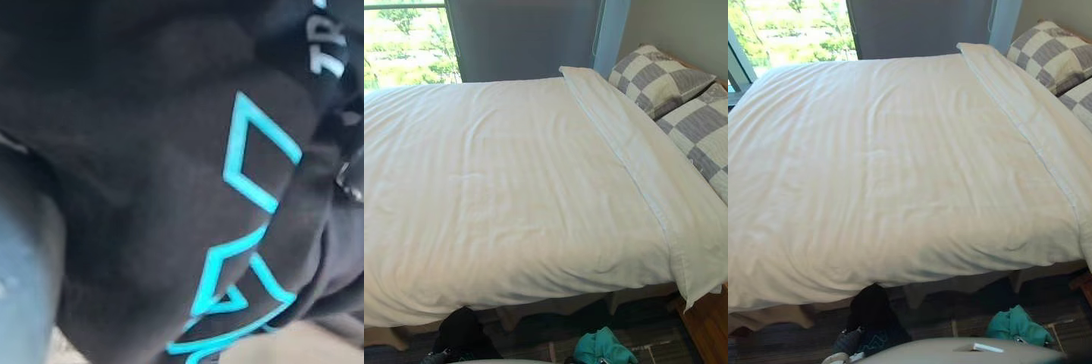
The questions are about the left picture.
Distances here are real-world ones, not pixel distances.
Q1. Please compute the straight-line distance between pixel (230,131) and pixel (1,123).
A1. 0.051 meters

Q2. distance camera pixel (59,5)
A2. 0.080 meters

Q3. How much distance separates the camera from pixel (1,123)?
A3. 0.090 meters

Q4. Distance of pixel (278,296) from the lens?
A4. 0.103 meters

Q5. Depth reading at pixel (230,131)?
A5. 0.078 meters

Q6. Give me the depth of pixel (94,0).
A6. 0.077 meters

Q7. Tell me the distance between pixel (94,0) and pixel (50,161).
A7. 0.040 meters

Q8. distance from camera to pixel (50,161)?
A8. 0.097 meters

